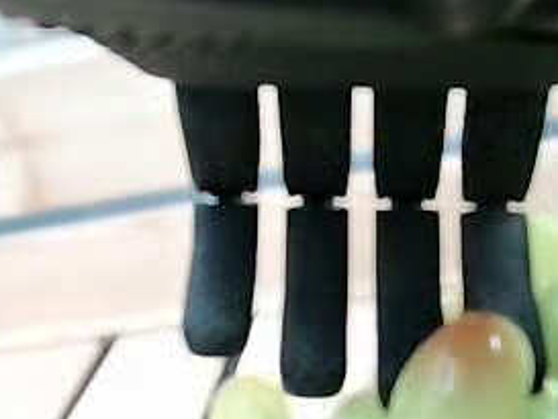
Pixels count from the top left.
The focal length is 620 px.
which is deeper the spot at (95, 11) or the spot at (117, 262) The spot at (117, 262).
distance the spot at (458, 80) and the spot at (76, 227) Around 25.1 cm.
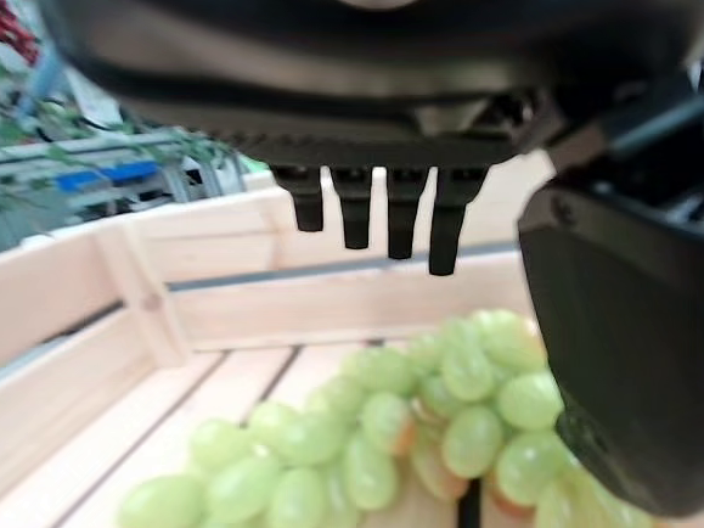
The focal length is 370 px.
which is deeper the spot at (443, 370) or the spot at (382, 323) The spot at (382, 323).
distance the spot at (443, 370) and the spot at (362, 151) Around 12.2 cm.
